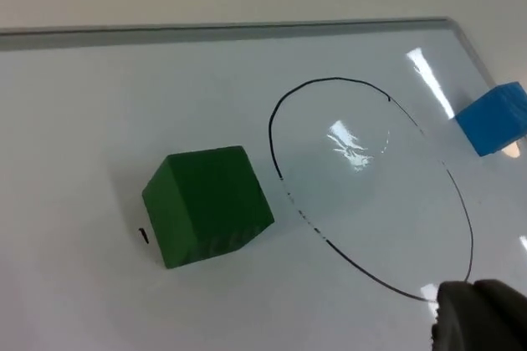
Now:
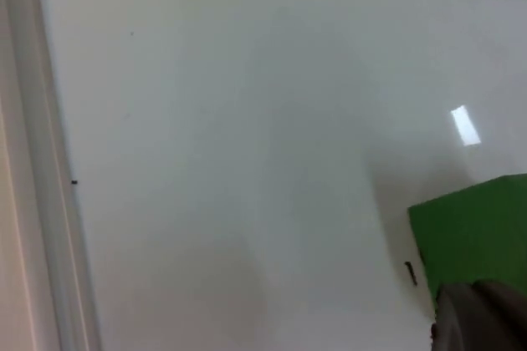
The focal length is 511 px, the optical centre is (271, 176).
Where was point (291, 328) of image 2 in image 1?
[50, 282]
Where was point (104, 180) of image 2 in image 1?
out of view
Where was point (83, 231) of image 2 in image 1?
out of view
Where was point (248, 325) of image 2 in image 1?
[15, 284]
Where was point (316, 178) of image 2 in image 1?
[71, 183]
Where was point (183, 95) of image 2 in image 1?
out of view
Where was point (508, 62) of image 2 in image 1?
[235, 89]
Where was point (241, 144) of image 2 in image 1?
[7, 167]
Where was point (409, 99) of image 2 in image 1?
[151, 123]
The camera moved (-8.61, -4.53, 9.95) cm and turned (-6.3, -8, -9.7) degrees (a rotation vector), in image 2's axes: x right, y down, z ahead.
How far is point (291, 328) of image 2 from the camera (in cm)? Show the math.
Same point in image 1: (50, 282)
Lens distortion: small
With the camera's turn undone = (50, 282) rotated by (6.3, 8, 9.7) degrees = (123, 191)
Shift in x = 123 − 291 = -168 px
Pixels from centre = 123 − 271 = -148 px
Depth = (focal length × move right − pixels from centre × move ahead) / shift = (511 × (-8.61) − (-148) × 9.95) / (-168) = (-4399.71 − (-1472.6)) / (-168) = -2927.11 / (-168) = 17.4 cm
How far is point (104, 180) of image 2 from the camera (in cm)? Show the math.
Same point in image 1: out of view, so can't triangulate
Depth by eye ≈ 17.2 cm
